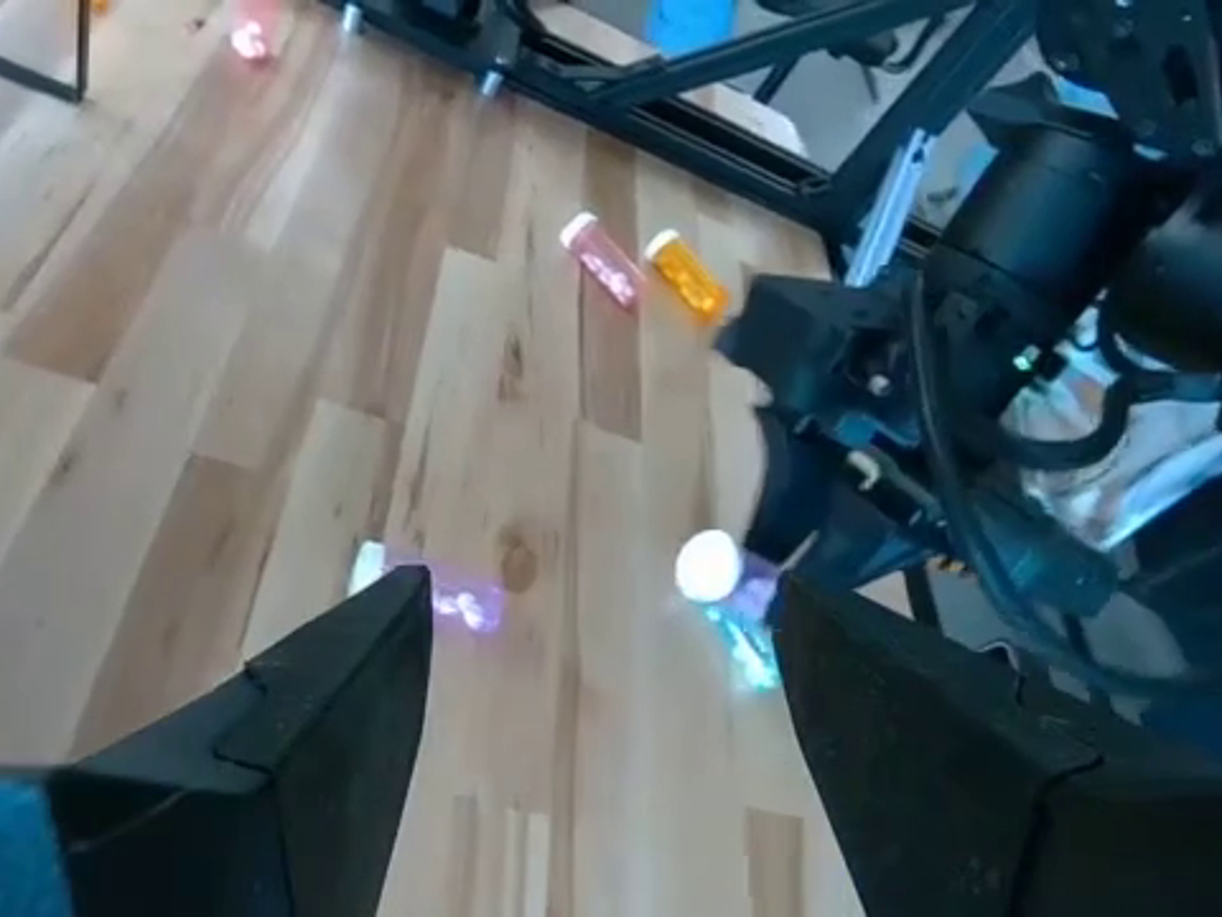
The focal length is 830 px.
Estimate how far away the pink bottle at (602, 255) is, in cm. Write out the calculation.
Actual size ≈ 6.3 cm
Endpoints: (570, 221), (638, 293)
Apparent size = √((638 - 570)² + (293 - 221)²) = 99 px
Depth = focal length · actual size / apparent size = 830 · 6.3 / 99 = 52.8 cm
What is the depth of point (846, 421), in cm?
31.1
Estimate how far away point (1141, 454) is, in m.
2.139
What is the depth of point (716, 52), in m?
0.592
